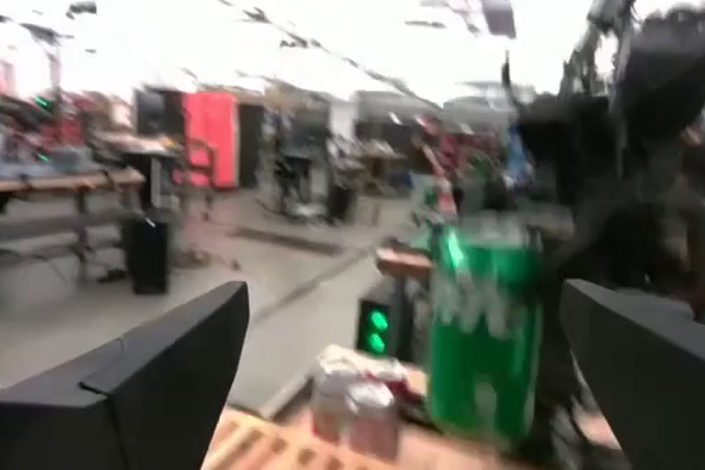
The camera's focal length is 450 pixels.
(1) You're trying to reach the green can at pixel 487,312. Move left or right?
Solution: right
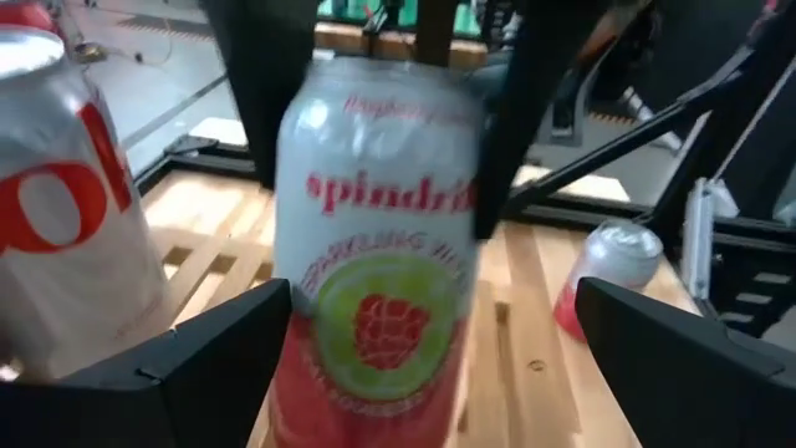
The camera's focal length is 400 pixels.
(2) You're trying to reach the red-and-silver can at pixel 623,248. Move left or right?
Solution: right
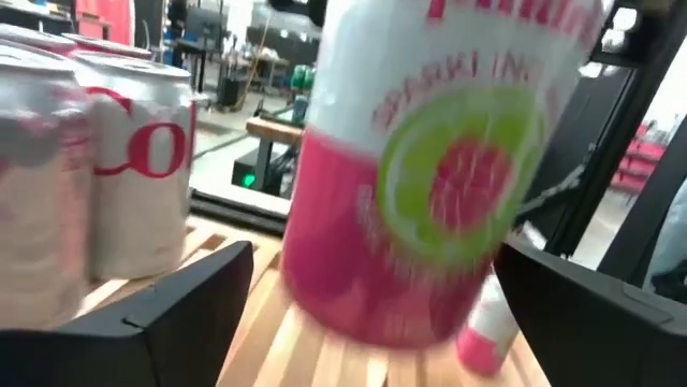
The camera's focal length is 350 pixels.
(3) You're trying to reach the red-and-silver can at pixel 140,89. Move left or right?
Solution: left
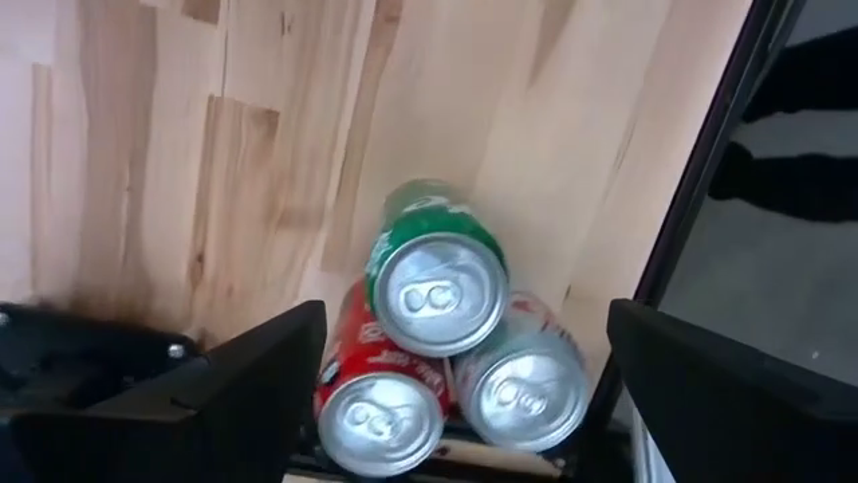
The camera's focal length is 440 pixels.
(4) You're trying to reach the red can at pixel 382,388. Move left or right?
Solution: left
